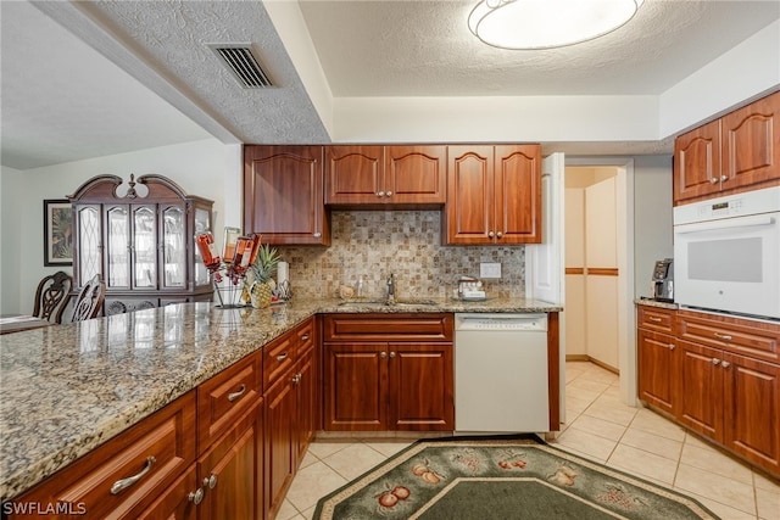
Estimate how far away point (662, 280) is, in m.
2.69
